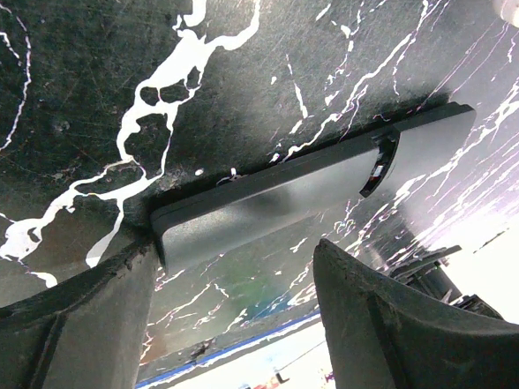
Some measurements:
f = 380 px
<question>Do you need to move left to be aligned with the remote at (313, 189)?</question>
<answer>no</answer>
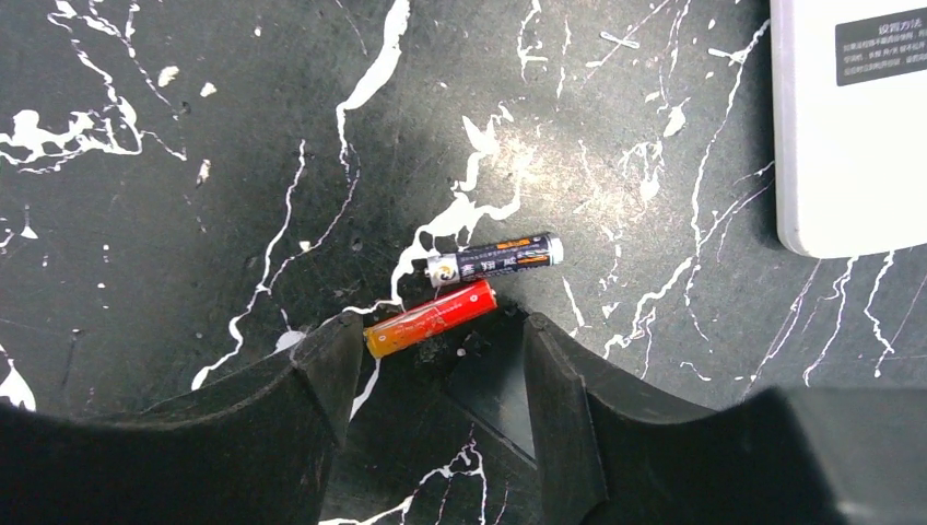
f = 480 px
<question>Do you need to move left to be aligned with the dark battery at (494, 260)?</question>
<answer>no</answer>
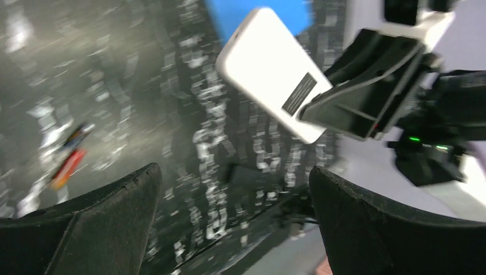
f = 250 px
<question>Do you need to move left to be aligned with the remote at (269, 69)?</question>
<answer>no</answer>
